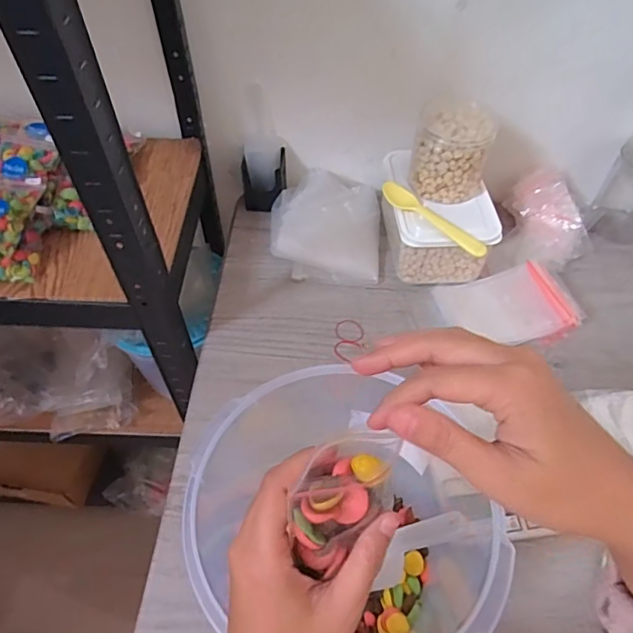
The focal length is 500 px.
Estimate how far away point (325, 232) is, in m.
0.717
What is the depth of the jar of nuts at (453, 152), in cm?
64.4
